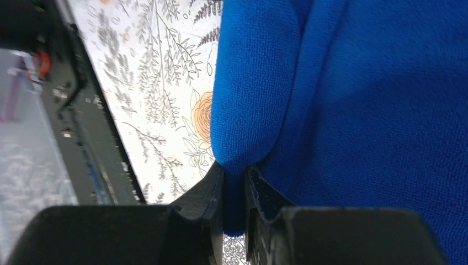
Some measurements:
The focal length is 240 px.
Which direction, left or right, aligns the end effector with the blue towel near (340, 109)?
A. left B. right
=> B.
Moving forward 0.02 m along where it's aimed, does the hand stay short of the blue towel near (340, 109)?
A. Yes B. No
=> B.
